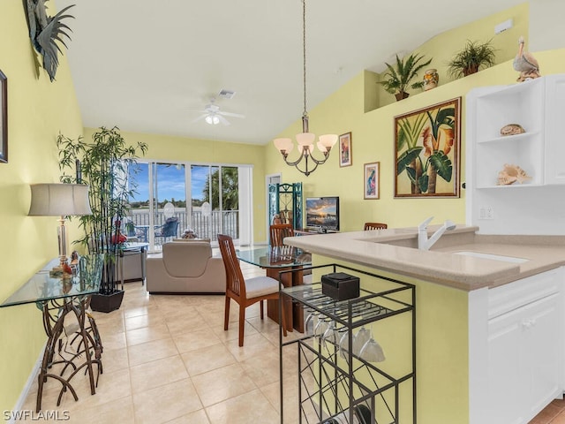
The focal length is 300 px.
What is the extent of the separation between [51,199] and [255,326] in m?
2.12

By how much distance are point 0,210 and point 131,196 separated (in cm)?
221

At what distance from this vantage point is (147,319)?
334 cm

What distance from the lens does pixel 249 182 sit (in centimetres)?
820

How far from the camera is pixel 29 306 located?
7.27 ft

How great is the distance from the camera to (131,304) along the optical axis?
12.6 feet

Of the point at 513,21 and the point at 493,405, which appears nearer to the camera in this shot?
the point at 493,405

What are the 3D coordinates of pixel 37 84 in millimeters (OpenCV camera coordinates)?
(-2050, -1067, 2523)

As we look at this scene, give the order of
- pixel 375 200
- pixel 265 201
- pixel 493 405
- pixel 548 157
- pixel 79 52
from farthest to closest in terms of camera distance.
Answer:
1. pixel 265 201
2. pixel 375 200
3. pixel 79 52
4. pixel 548 157
5. pixel 493 405

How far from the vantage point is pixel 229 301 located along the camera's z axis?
9.93 feet

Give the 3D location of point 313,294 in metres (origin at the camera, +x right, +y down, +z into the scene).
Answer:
(0.14, 0.37, 1.35)

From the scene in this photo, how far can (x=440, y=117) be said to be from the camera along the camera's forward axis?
12.8 ft

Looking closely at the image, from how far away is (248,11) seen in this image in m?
3.47

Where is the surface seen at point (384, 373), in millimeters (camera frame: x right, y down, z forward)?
(438, 692, 1296)

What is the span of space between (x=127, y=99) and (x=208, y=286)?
3.52 m

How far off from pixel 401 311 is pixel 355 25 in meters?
3.83

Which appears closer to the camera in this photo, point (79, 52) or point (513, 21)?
point (513, 21)

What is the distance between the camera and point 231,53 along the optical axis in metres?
4.20

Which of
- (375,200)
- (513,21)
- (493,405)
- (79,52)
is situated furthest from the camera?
(375,200)

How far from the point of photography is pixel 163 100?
5.26m

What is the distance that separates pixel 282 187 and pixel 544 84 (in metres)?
5.57

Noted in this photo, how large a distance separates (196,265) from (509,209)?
346 centimetres

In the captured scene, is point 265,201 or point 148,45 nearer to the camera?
point 148,45
